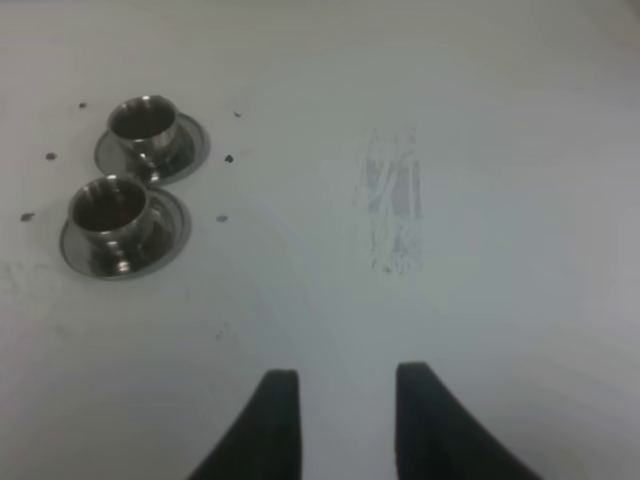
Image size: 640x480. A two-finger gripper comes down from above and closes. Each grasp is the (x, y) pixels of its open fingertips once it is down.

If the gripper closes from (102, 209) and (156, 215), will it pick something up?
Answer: No

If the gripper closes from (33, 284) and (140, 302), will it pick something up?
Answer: No

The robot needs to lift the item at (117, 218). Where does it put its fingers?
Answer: [[60, 262], [175, 214]]

